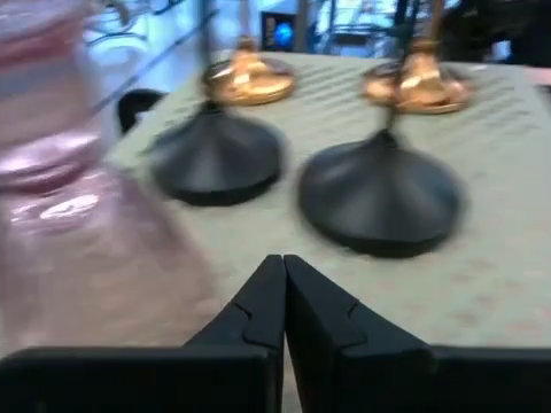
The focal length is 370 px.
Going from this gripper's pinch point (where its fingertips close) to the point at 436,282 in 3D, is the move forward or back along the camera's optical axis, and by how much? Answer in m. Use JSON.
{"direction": "forward", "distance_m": 0.022}

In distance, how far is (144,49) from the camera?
3243 millimetres

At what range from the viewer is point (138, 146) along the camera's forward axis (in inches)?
7.99

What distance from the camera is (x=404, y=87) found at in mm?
227

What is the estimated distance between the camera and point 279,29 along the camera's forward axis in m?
2.282

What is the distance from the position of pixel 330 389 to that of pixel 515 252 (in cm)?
10.9

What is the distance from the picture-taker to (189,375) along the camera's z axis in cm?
3.5

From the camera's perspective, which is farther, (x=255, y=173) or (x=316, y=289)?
(x=255, y=173)

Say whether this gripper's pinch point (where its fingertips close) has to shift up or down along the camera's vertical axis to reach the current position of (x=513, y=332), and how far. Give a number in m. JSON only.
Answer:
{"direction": "down", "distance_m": 0.018}

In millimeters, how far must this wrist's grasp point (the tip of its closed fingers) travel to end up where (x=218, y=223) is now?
55

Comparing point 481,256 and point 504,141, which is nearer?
point 481,256

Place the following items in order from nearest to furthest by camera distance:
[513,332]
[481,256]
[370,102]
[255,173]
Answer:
[513,332]
[481,256]
[255,173]
[370,102]

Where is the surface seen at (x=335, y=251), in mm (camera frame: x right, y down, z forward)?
(23, 17, 143)

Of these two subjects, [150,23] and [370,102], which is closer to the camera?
[370,102]

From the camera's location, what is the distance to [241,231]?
15.2cm

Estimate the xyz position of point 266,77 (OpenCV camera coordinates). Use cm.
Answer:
(-0.6, -8.3, 24.1)

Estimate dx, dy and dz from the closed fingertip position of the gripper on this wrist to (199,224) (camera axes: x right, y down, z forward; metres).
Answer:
(-0.035, -0.013, 0.046)

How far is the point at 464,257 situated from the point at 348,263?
4.2cm

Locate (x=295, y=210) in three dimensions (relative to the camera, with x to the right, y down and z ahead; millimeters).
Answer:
(8, 2, 161)

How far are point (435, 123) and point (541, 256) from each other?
0.097 m

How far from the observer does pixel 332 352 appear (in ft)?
0.203

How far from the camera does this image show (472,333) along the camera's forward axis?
11.7 centimetres

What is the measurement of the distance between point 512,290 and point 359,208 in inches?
2.24

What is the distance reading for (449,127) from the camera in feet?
0.677

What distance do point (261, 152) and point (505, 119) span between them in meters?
0.139

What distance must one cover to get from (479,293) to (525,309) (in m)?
0.013

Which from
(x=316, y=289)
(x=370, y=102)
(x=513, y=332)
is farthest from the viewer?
(x=370, y=102)
